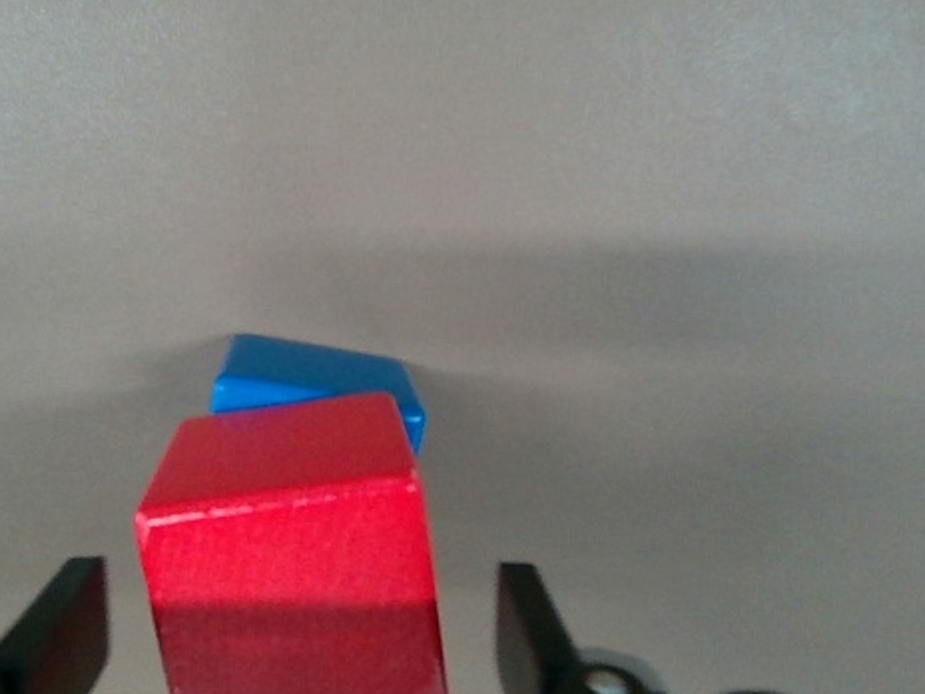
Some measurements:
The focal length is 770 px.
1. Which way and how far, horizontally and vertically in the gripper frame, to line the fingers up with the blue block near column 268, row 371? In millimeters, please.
The in-plane displacement from the gripper axis to the blue block near column 268, row 371 amounts to 11 mm left and 42 mm up.
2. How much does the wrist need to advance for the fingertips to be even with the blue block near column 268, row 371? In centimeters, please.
Something like 2.7 cm.
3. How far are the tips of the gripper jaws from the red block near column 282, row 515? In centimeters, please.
Close to 4.6 cm.
